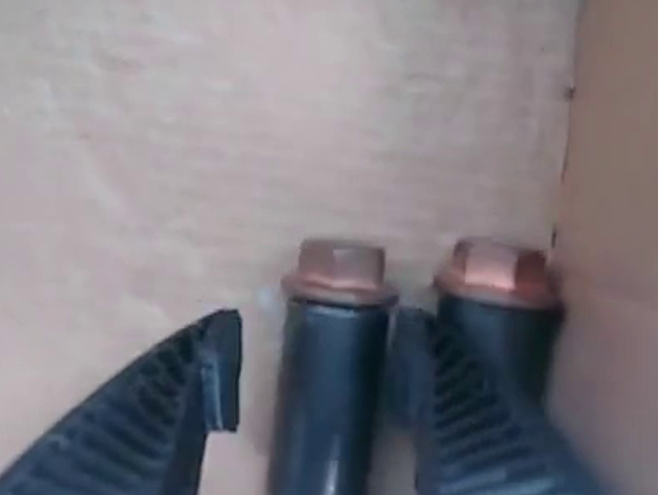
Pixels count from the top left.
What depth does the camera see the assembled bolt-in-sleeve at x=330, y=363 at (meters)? Around 0.124 meters.
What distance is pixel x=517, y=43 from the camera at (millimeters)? Around 144 millimeters.
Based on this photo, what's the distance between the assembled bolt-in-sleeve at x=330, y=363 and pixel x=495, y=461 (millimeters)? Around 38 millimeters.
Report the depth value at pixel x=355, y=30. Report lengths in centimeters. Around 14.7 centimeters.
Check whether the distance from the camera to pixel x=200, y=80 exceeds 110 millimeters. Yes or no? Yes.
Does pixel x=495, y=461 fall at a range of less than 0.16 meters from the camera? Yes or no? Yes.
